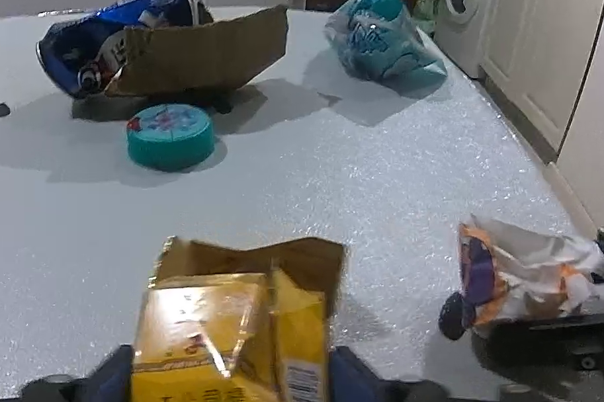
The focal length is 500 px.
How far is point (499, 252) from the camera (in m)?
0.155
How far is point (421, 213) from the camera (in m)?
0.237
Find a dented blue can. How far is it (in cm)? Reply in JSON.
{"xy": [79, 53], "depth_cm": 28.5}
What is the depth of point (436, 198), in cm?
24.6
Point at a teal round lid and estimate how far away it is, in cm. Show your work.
Pixel: (168, 137)
Edges: (127, 137), (214, 137)
Size in the image = 214 - 127 = 87 px
Actual size ≈ 4.7 cm
Depth = focal length * actual size / size in the image = 500 * 4.7 / 87 = 27.0 cm
